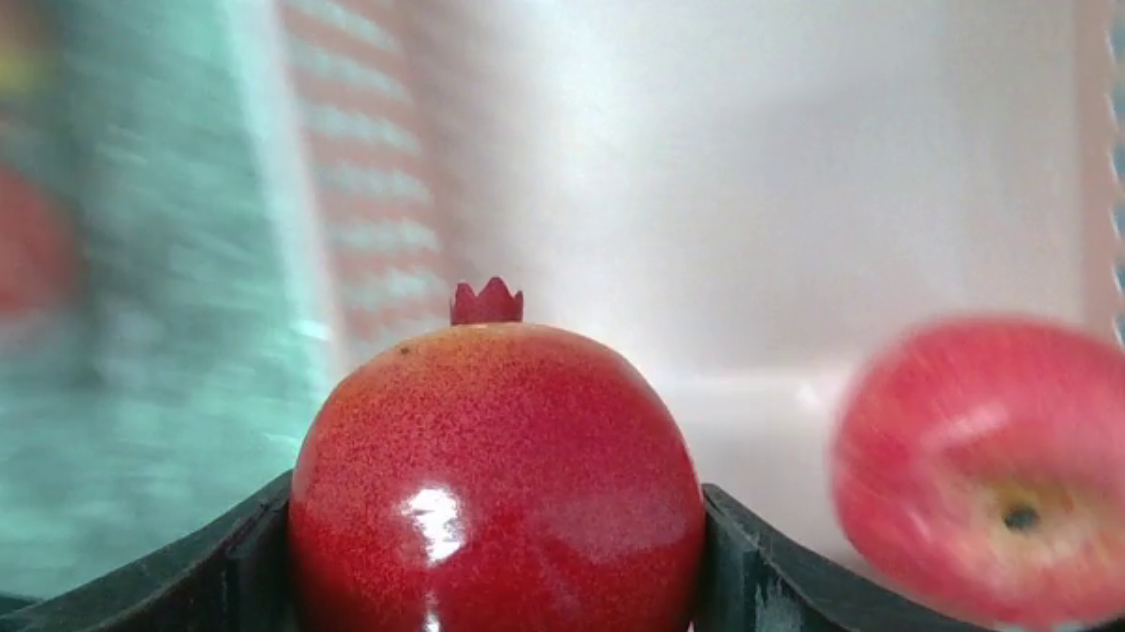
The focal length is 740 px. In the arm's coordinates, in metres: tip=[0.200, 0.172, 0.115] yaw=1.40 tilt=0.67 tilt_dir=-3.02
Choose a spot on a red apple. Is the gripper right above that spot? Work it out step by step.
Red apple: pixel (981, 439)
Spot straight below the gripper: (523, 488)
Error right in the image ≈ 0.099 m
Error up in the image ≈ 0.004 m
Image right, in the arm's axes = (cos(yaw), sin(yaw)) = (cos(1.40), sin(1.40)) = (0.170, 0.985)
Image up, in the arm's axes = (-sin(yaw), cos(yaw)) = (-0.985, 0.170)
Move = error right * image right + error up * image up = 0.099 * (0.170, 0.985) + 0.004 * (-0.985, 0.170) = (0.013, 0.098) m
New position = tip + move = (0.200, 0.172) + (0.013, 0.098) = (0.213, 0.270) m
Distance to move = sqrt(0.013^2 + 0.098^2) = 0.099 m
Lined up (within 0.02 m)? 0.099 >= 0.02, so no
